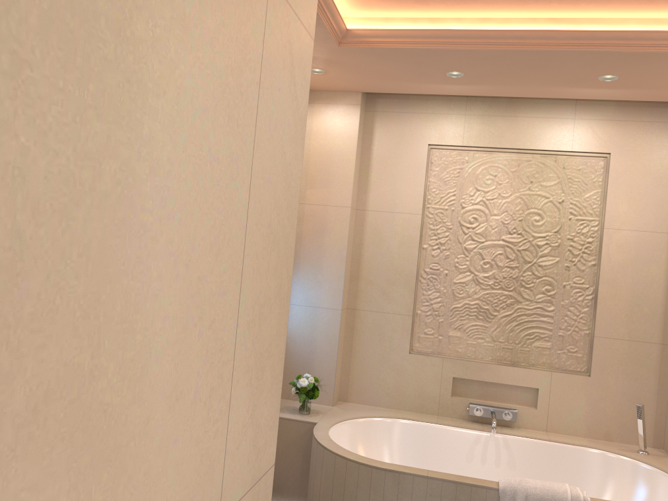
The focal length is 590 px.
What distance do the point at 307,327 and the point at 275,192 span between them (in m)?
2.96

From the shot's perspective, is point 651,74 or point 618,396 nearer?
point 651,74

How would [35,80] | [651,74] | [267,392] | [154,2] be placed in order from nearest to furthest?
1. [35,80]
2. [154,2]
3. [267,392]
4. [651,74]

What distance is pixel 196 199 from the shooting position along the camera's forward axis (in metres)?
0.55

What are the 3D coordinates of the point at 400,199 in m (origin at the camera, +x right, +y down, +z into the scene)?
(0.42, -0.33, 3.72)

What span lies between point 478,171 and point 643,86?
39.4 inches

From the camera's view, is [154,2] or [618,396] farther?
[618,396]

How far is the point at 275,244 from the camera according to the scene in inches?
30.9

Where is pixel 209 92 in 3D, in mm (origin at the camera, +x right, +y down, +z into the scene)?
(-118, -150, 553)

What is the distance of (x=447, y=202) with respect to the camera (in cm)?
368

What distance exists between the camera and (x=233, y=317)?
66 centimetres

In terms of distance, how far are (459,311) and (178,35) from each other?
3334 mm

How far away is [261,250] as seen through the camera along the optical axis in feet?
2.40

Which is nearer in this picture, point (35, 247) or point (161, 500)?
point (35, 247)

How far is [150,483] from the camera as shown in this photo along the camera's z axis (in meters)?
0.51

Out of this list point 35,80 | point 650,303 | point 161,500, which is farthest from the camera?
point 650,303

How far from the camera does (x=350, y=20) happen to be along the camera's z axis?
2881 millimetres

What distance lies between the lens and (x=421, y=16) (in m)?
2.79

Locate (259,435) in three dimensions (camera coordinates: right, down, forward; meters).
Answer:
(-0.10, 0.25, 0.79)

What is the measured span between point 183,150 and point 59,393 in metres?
0.23

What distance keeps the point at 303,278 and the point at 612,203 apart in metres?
1.90

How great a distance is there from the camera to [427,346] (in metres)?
3.68

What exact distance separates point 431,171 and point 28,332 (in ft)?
11.5
